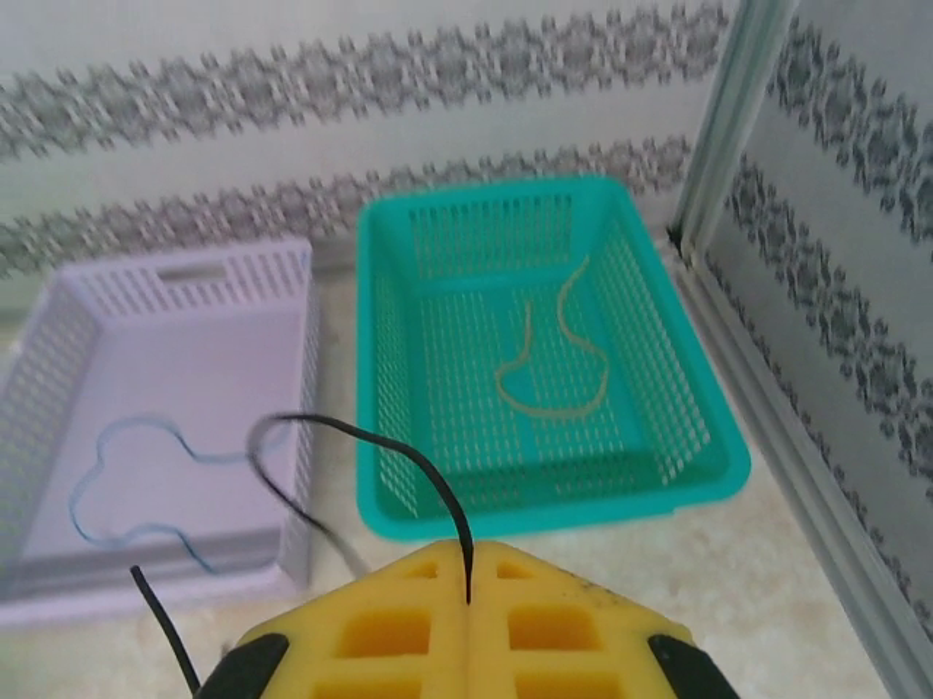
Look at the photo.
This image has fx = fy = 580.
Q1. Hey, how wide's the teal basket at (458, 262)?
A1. 0.260 m

